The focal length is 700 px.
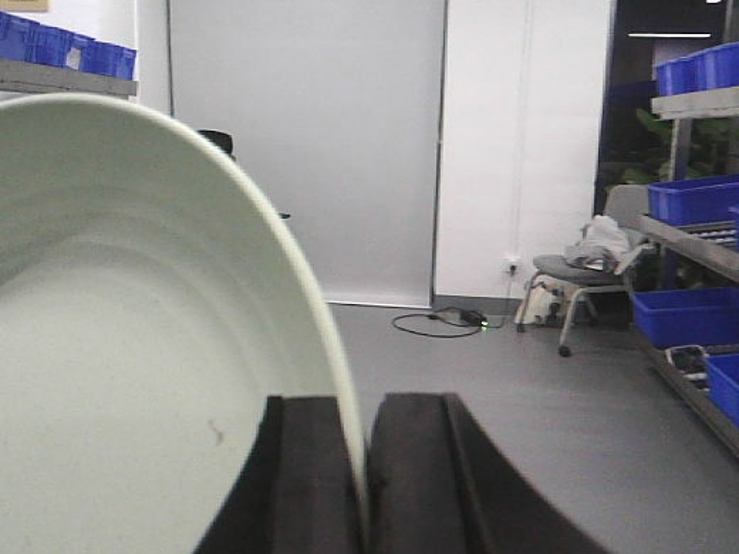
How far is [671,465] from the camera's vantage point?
2200 millimetres

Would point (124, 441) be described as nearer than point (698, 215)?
Yes

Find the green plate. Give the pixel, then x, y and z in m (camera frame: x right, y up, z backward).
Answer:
[93, 362], at (-0.066, -0.020, -0.171)

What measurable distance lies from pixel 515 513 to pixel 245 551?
0.099 ft

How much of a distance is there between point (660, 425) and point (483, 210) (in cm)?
172.3

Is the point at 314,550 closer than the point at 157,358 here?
Yes

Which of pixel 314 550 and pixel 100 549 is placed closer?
pixel 314 550

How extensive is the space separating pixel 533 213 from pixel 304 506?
3946mm

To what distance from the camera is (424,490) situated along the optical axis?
0.09 metres

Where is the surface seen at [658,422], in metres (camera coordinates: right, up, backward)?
(1.002, -0.505, -2.528)

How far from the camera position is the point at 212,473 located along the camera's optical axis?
0.525ft

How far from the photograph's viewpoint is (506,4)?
378.3cm

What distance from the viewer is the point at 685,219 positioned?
2.77 metres

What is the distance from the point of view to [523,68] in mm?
3818

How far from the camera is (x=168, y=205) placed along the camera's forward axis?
0.526ft

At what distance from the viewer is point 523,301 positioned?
12.518ft

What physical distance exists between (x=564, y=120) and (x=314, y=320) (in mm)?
3939

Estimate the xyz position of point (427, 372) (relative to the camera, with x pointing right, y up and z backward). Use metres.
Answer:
(0.240, -0.401, -3.021)
